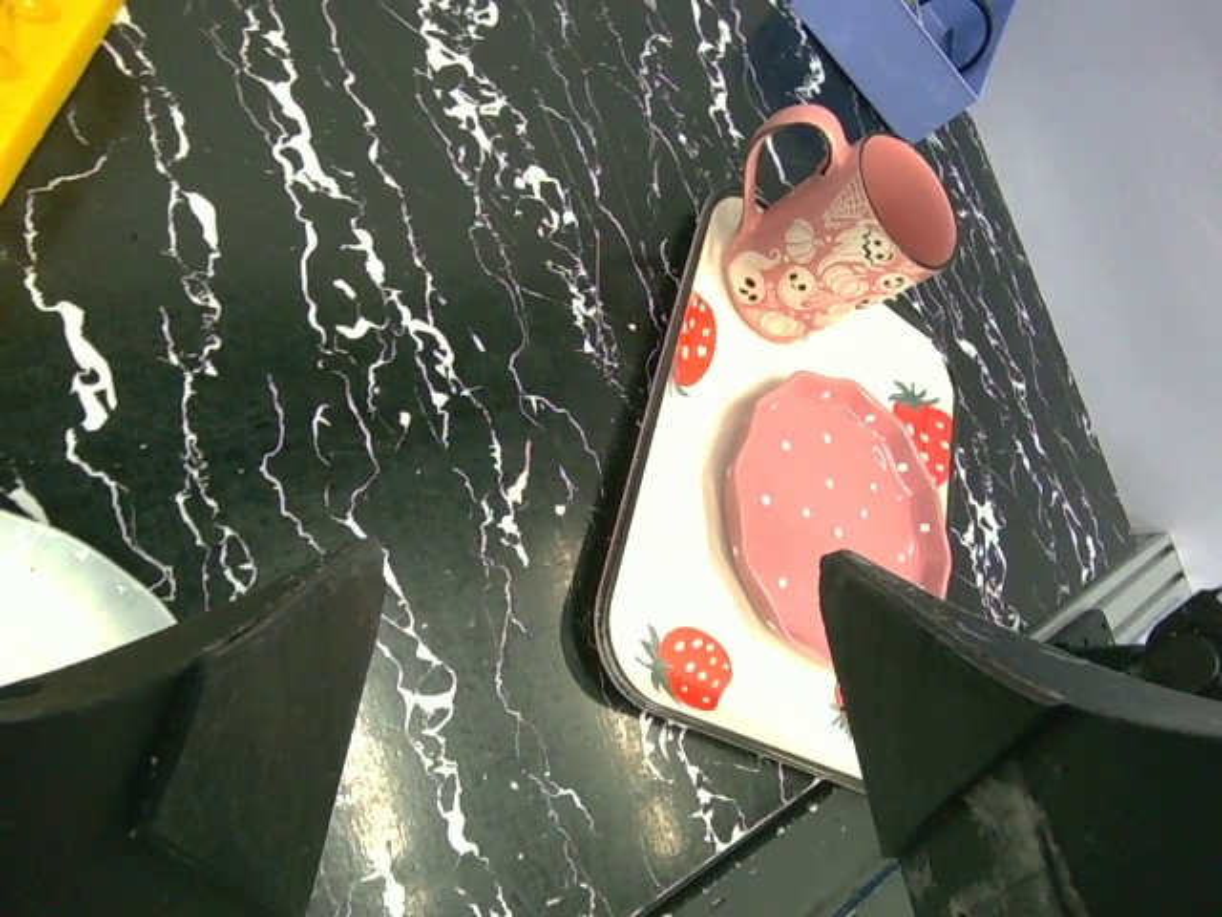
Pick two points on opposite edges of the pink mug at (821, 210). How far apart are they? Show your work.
Physical size ~ 12.7 cm
Edge pixels: (724, 259), (922, 160)
Apparent size = sqrt((922 - 724)**2 + (259 - 160)**2) = 221 px
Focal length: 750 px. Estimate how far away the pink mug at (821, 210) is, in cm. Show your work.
Depth = focal length * physical size / apparent size = 750 * 12.7 / 221 = 43.1 cm
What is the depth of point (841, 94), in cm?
64.3
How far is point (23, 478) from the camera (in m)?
0.27
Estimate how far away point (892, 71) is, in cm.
63.3
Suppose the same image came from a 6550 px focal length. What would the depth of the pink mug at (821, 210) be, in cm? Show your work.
Depth = focal length * physical size / apparent size = 6550 * 12.7 / 221 = 376.4 cm
